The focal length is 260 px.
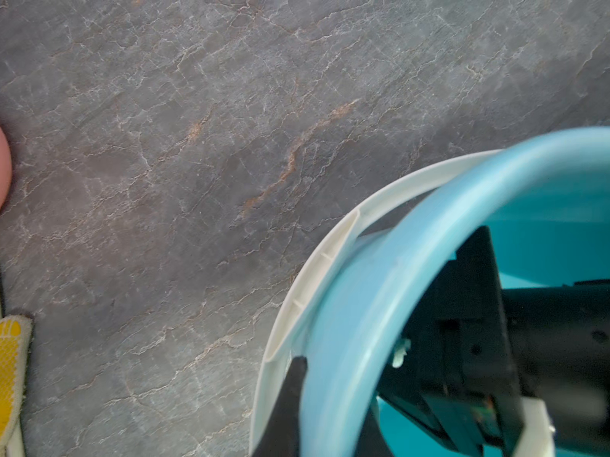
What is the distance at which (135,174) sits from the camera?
0.29 m

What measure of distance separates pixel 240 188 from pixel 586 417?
10.79 inches

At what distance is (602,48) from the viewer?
0.27 metres

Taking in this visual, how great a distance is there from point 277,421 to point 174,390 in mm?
262

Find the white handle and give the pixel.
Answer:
[313, 272]

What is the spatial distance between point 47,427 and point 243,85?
1.288ft

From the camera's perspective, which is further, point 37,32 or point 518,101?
point 37,32

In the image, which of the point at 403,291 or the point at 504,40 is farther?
the point at 504,40

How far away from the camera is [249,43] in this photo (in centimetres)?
29.5

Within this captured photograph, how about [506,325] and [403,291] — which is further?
[506,325]

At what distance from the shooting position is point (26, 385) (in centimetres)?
27.9

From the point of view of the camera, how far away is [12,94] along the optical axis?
30.5 cm

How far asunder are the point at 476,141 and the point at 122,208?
0.39m

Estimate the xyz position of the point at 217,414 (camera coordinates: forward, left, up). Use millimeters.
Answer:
(265, 88, -176)

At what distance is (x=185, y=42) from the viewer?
0.30m

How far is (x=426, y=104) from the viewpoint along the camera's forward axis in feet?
0.91

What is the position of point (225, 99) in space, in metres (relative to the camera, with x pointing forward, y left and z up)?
(0.291, 0.088, 0.136)

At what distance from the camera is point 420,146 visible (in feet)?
0.90
